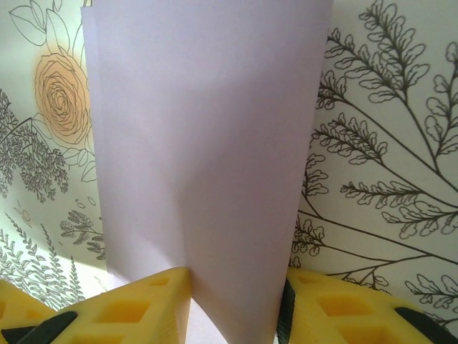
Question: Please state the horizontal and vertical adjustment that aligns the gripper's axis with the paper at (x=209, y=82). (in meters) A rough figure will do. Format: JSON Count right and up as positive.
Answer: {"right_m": -0.01, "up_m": 0.06}

